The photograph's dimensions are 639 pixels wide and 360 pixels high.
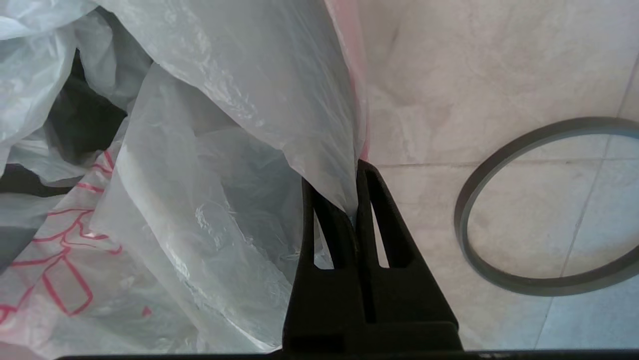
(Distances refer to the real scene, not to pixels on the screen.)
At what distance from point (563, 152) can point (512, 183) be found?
2.39 inches

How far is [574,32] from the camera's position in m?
0.298

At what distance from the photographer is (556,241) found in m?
0.419

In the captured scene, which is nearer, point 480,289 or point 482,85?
point 482,85

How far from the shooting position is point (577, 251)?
1.384 feet

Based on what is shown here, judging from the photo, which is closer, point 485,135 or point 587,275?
point 485,135

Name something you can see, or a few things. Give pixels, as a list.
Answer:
- bag (224, 174)

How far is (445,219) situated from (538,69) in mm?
201

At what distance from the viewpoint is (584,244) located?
41.5 cm

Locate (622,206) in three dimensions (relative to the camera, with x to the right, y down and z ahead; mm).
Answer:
(359, 30, 381)

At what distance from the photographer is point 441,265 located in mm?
468

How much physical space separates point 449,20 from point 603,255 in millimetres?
370

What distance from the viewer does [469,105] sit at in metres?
0.347

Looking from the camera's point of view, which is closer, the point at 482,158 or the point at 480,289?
the point at 482,158

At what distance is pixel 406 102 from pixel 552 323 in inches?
16.70

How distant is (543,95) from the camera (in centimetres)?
33.1

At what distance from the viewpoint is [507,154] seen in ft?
1.193

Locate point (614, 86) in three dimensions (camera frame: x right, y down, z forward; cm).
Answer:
(29.1, -9.4, 31.8)
